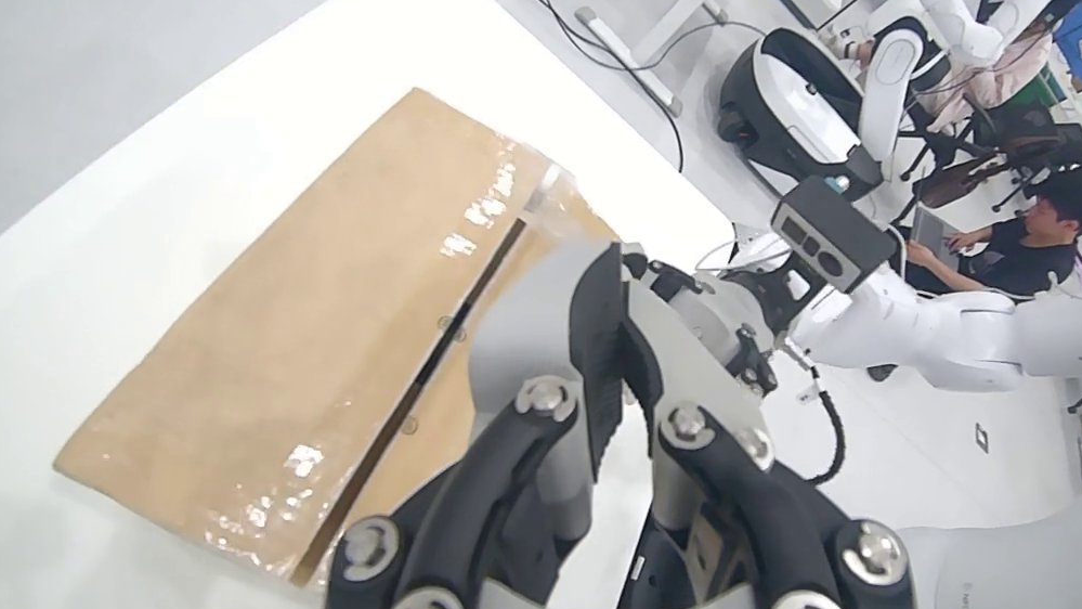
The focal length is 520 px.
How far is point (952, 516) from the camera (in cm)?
222.1
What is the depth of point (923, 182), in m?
2.523
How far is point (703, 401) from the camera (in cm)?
9.3
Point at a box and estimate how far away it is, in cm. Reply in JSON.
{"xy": [305, 394], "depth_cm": 27.6}
